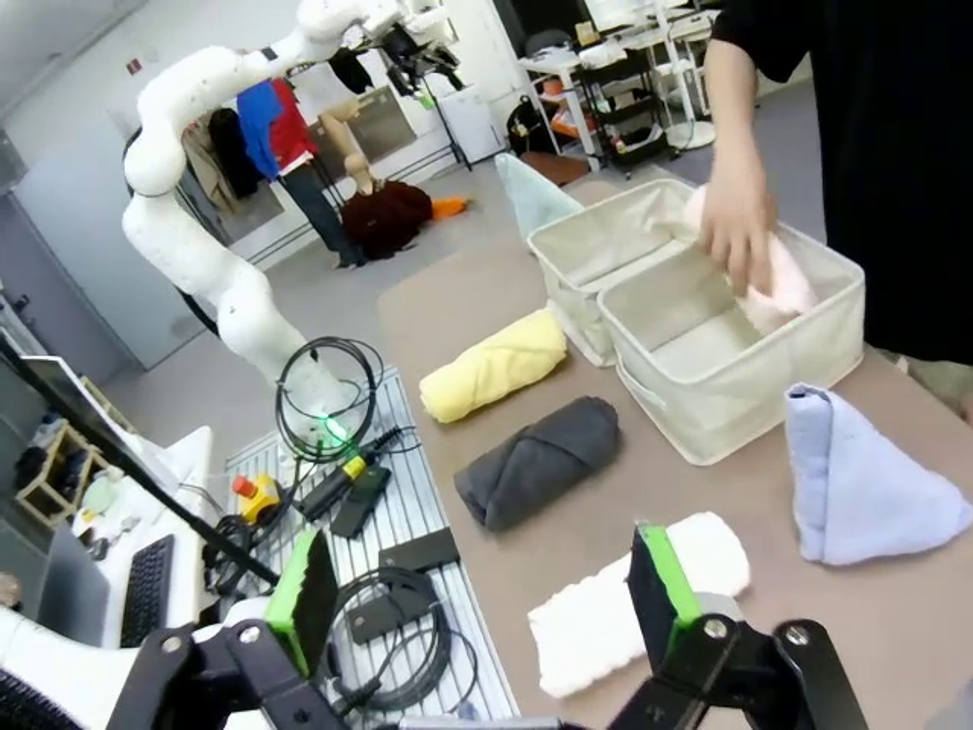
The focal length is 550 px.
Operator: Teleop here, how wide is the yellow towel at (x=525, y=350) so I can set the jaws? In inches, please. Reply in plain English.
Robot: In reality, the yellow towel at (x=525, y=350) is 3.2 inches wide.
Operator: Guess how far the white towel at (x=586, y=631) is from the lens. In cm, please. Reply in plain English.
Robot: Measured from the camera, the white towel at (x=586, y=631) is 45.3 centimetres away.
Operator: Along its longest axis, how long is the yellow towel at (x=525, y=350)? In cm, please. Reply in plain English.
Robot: The longest visible dimension of the yellow towel at (x=525, y=350) is 22.0 centimetres.
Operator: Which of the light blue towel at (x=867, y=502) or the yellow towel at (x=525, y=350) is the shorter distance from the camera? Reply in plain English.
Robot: Of the light blue towel at (x=867, y=502) and the yellow towel at (x=525, y=350), the one in front from the camera's view is the light blue towel.
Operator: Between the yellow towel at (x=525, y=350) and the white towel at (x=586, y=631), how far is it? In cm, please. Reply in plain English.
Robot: The direct distance between the white towel at (x=586, y=631) and the yellow towel at (x=525, y=350) works out to 41.9 centimetres.
